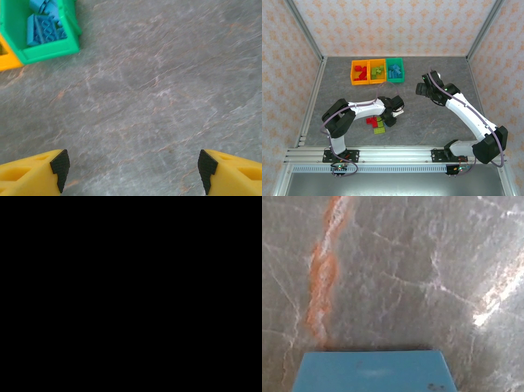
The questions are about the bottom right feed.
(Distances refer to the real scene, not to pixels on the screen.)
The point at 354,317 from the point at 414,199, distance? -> 2.9 cm
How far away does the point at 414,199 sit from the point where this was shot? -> 7.7 cm
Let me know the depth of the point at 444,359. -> 8.1 cm
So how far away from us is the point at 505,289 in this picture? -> 8.4 cm
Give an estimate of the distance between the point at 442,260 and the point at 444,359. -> 2.2 cm
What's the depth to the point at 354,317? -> 8.3 cm
